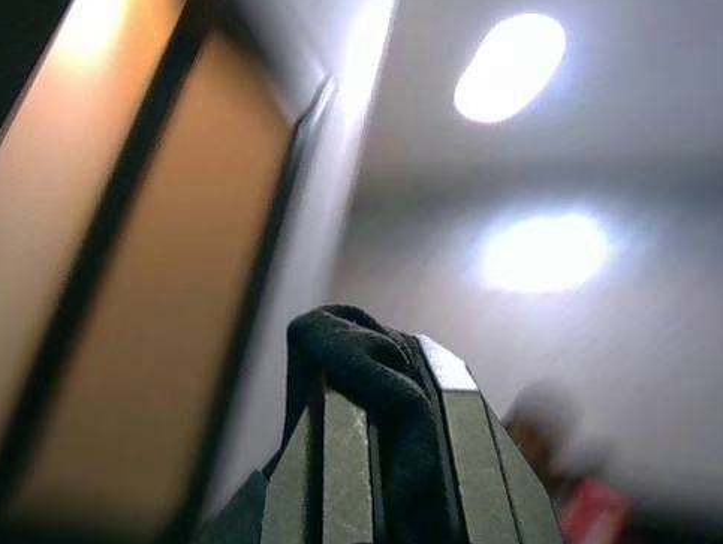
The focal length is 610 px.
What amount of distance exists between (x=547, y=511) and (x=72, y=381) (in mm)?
910

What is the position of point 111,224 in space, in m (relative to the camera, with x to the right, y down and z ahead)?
(-0.391, -0.075, 0.929)

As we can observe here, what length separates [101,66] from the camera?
0.93 metres

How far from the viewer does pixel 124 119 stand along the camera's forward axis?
3.146 ft

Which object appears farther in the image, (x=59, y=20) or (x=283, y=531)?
(x=59, y=20)

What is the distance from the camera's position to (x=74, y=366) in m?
0.86

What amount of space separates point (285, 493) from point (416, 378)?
28mm

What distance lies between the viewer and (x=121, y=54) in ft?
3.15

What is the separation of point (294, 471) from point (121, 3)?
1.06 m

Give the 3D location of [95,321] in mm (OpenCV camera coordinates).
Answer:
(-404, 75, 897)

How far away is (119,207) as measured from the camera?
0.94 m

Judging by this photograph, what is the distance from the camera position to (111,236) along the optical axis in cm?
92.8

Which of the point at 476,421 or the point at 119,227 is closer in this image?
the point at 476,421

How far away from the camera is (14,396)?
0.80m

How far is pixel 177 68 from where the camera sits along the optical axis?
1.06 m

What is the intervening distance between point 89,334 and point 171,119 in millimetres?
399

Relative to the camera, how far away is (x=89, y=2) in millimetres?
894

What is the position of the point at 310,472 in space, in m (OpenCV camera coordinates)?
(-0.006, 0.025, 0.074)

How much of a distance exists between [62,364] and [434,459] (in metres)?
0.90

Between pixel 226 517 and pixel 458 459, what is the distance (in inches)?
1.16

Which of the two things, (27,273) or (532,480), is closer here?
(532,480)
